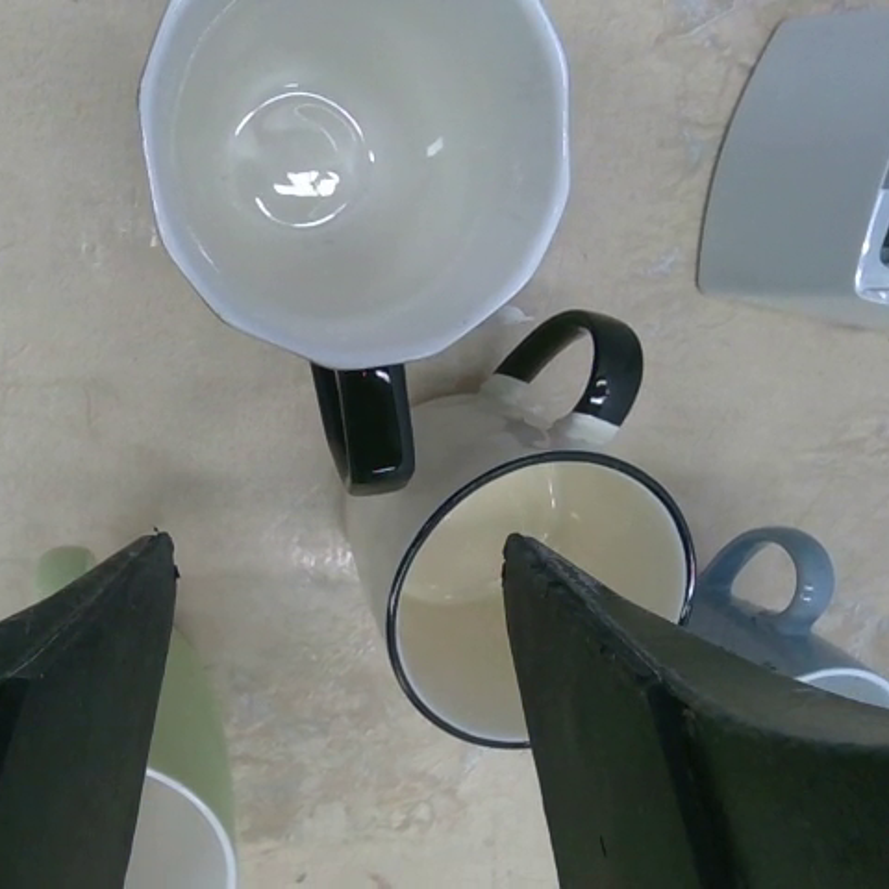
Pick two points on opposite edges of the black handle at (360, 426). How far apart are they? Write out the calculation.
True span ≈ 2.0 cm
Edge pixels: (324, 432), (409, 420)
Span in the image = √((409 − 324)² + (432 − 420)²) = 86 px
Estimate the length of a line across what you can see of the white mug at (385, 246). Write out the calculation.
True span ≈ 7.5 cm
Edge pixels: (165, 246), (547, 246)
Span in the image = 547 − 165 = 382 px
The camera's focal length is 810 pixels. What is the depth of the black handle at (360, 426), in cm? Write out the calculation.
Depth = focal length × true span ÷ span in the image = 810 × 2.0 ÷ 86 = 18.8 cm
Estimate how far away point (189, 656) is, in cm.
28.7
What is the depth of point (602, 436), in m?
0.216
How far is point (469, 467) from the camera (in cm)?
20.9
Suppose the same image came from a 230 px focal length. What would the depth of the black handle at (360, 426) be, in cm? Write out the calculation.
Depth = focal length × true span ÷ span in the image = 230 × 2.0 ÷ 86 = 5.3 cm
